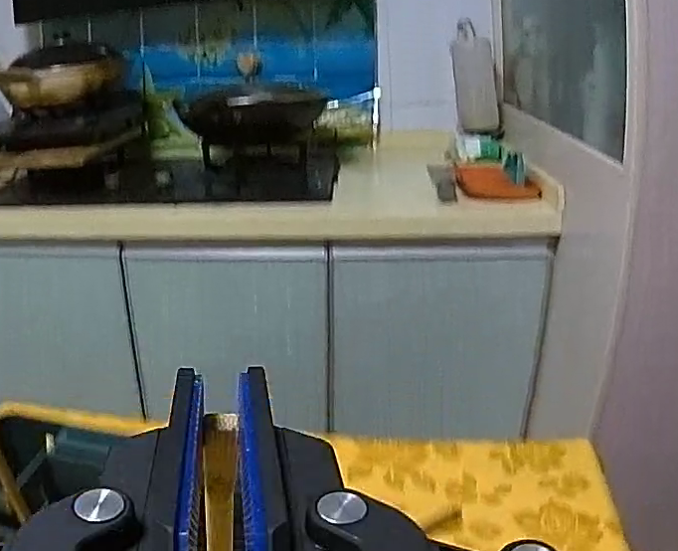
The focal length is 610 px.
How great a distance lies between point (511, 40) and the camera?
1286mm

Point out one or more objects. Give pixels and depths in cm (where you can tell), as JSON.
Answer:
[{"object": "table", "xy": [505, 482], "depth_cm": 54.4}, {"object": "dark green utensil holder", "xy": [18, 458]}]

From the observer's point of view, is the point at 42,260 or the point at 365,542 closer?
the point at 365,542

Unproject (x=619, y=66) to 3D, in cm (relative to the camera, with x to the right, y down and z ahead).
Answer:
(37.3, -25.7, 70.0)

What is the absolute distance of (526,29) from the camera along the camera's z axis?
3.766 ft

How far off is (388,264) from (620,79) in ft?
1.575

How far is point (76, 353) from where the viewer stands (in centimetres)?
110.6

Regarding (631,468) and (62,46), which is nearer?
(631,468)

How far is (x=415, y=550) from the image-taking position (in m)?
0.073

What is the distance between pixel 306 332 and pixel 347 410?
0.589 ft

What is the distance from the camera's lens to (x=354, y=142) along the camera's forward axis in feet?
4.904

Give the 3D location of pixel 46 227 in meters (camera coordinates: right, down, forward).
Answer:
(-0.524, -0.085, 1.012)

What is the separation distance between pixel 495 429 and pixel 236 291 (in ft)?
1.839

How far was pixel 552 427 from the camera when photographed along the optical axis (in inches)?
38.57

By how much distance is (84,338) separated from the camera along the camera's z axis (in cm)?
109.1

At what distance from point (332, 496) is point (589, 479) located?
543mm

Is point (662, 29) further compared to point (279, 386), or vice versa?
point (279, 386)

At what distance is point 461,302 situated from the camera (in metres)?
1.034
